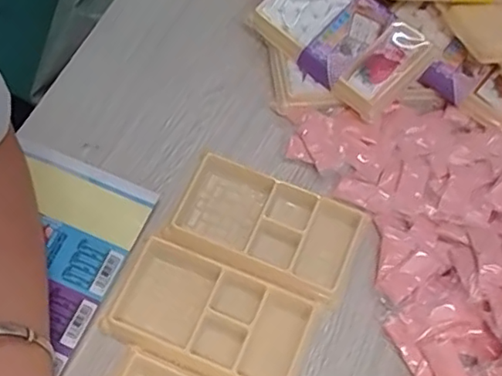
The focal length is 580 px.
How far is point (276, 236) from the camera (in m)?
0.412
